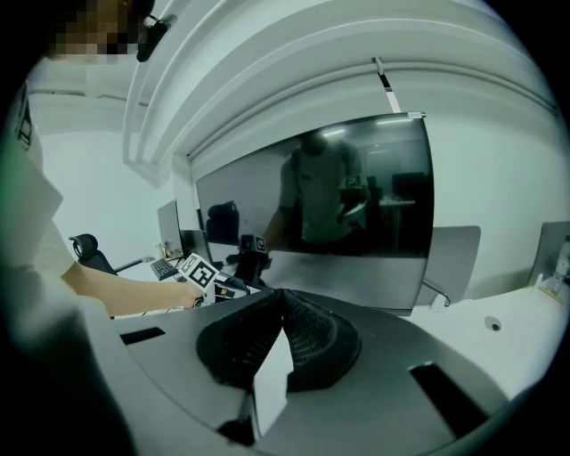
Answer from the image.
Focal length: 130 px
The real-world distance between the surface at x=182, y=130 and the monitor at pixel x=339, y=206 is approximately 64 in.
By my estimate, the surface at x=218, y=119 is 32 in from the camera.
In the comparison between the monitor at pixel x=339, y=206 and the surface at x=311, y=257, the closer to the camera is the monitor at pixel x=339, y=206.
